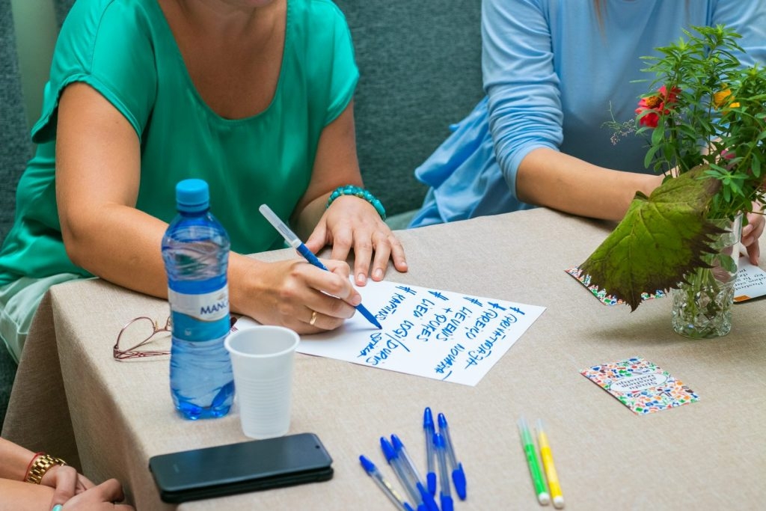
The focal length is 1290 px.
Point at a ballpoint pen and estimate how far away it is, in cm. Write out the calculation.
Pixel: (306, 253)
Opposite edges: (259, 206), (381, 328)
Apparent size = √((381 - 259)² + (328 - 206)²) = 173 px
Physical size ≈ 16.7 cm
Distance from the camera = focal length · physical size / apparent size = 1290 · 16.7 / 173 = 124.5 cm
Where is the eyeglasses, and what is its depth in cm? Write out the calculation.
Pixel: (142, 337)
Opposite edges: (112, 348), (233, 316)
Apparent size = √((233 - 112)² + (348 - 316)²) = 125 px
Physical size ≈ 12.2 cm
Distance from the camera = focal length · physical size / apparent size = 1290 · 12.2 / 125 = 125.9 cm
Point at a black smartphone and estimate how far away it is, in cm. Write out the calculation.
Pixel: (241, 468)
Opposite edges: (155, 479), (329, 456)
Apparent size = √((329 - 155)² + (479 - 456)²) = 176 px
Physical size ≈ 14.4 cm
Distance from the camera = focal length · physical size / apparent size = 1290 · 14.4 / 176 = 105.5 cm
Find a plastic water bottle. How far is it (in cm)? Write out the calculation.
Pixel: (199, 306)
Opposite edges: (192, 179), (203, 416)
Apparent size = √((203 - 192)² + (416 - 179)²) = 237 px
Physical size ≈ 20.1 cm
Distance from the camera = focal length · physical size / apparent size = 1290 · 20.1 / 237 = 109.4 cm
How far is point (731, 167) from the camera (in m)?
1.209
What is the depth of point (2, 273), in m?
1.632
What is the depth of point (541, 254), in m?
1.443
